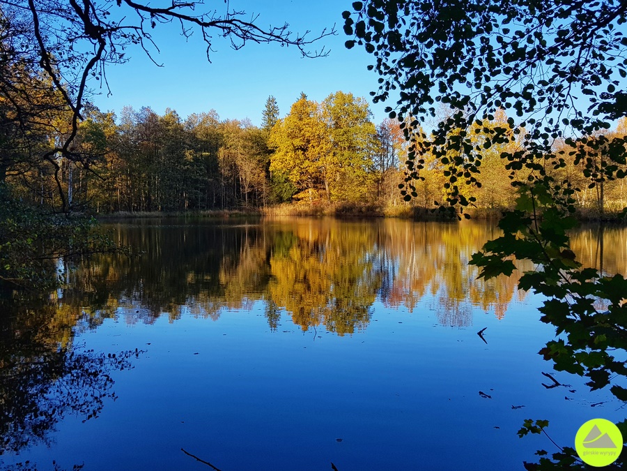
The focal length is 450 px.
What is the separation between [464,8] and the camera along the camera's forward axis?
10.2ft

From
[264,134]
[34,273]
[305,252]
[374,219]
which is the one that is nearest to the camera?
[34,273]

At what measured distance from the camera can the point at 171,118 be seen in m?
52.2

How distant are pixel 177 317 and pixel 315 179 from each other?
43309 mm

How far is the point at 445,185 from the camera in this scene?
3.72m

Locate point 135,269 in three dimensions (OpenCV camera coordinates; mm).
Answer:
(-6076, 1165, 15320)

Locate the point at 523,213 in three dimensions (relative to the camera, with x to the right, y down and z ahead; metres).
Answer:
(1.23, -0.13, 2.64)

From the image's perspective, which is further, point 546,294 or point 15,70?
point 15,70

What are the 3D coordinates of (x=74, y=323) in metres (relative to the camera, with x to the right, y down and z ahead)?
(-4.50, 1.65, 8.46)

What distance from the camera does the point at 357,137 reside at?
155 feet

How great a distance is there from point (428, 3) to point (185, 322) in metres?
7.42

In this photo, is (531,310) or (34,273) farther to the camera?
(531,310)

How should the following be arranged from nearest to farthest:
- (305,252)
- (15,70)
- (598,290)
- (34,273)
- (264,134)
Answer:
(598,290) → (15,70) → (34,273) → (305,252) → (264,134)

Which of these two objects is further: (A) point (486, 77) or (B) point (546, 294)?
(A) point (486, 77)

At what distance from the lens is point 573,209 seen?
3473 millimetres

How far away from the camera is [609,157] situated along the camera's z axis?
3.66 m

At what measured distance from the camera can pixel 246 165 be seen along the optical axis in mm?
53656

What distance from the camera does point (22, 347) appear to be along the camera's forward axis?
689 centimetres

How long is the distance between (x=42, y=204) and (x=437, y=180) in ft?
110

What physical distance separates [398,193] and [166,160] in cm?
2581

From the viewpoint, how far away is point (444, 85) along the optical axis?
3564 millimetres

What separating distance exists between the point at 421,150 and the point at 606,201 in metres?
39.7

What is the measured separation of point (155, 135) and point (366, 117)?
939 inches
